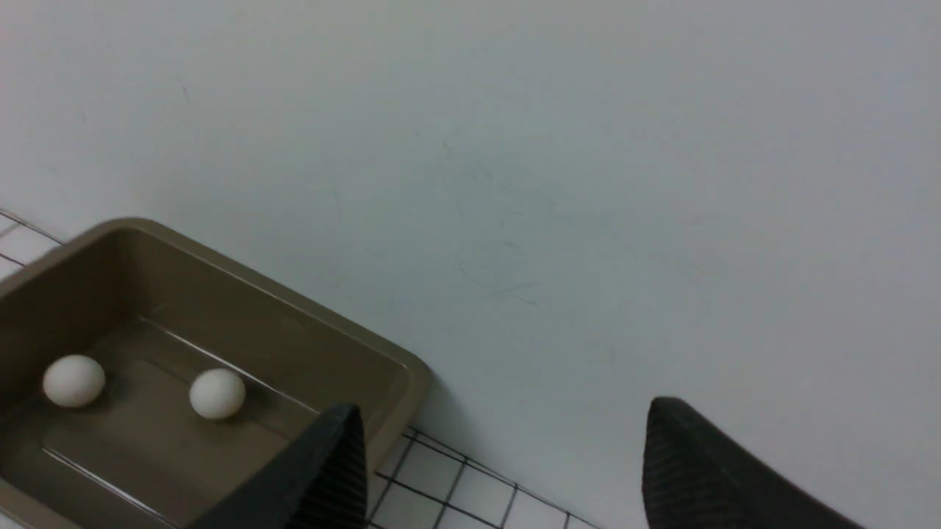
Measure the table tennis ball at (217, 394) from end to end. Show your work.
True size ≈ 4.0 cm
Opposite edges: (217, 368), (217, 419)
Size in the image = 419 − 368 = 51 px
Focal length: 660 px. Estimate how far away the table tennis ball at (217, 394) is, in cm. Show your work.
Depth = focal length × true size / size in the image = 660 × 4.0 / 51 = 51.8 cm
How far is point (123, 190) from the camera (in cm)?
55.2
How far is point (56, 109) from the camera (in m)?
0.524
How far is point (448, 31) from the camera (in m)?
0.345
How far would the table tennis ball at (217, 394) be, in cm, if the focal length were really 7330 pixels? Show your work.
Depth = focal length × true size / size in the image = 7330 × 4.0 / 51 = 574.9 cm
